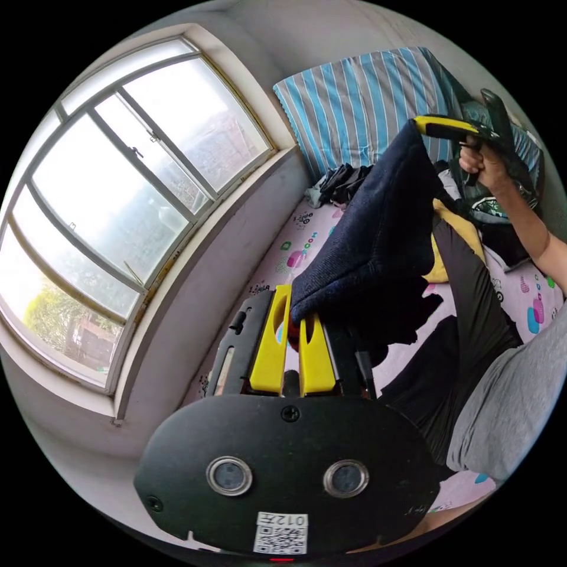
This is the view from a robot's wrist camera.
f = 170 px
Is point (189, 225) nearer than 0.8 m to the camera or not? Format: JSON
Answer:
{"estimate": false}
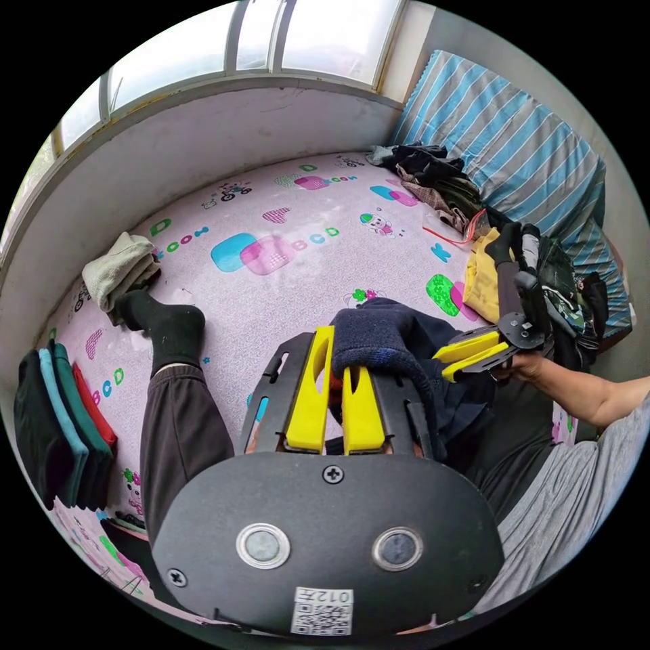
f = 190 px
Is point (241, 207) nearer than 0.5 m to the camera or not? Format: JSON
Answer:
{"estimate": false}
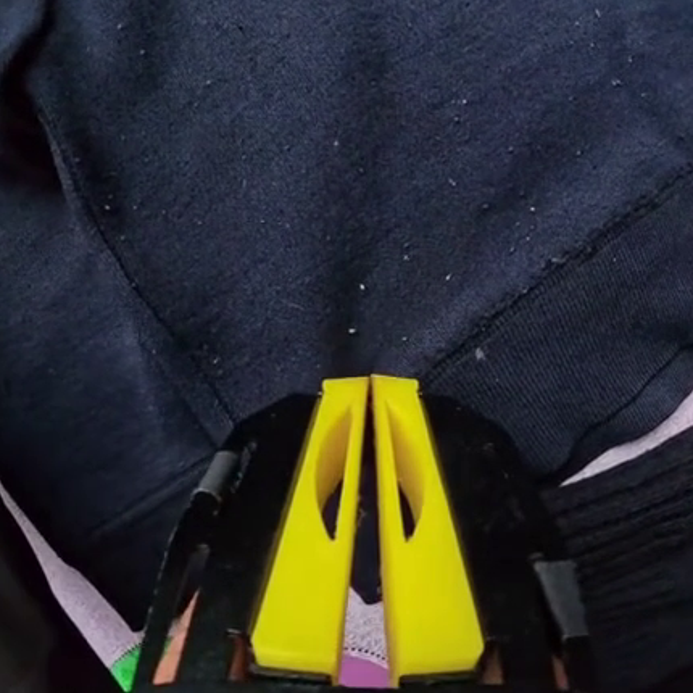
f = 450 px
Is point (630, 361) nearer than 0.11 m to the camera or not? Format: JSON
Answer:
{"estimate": false}
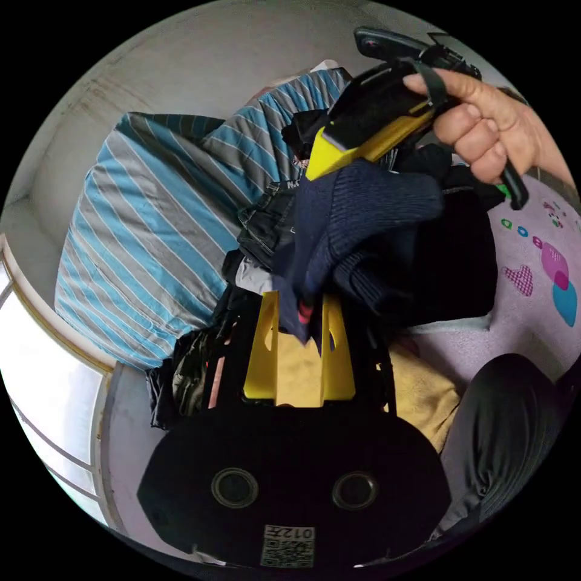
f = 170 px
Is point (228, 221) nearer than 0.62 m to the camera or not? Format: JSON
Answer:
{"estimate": false}
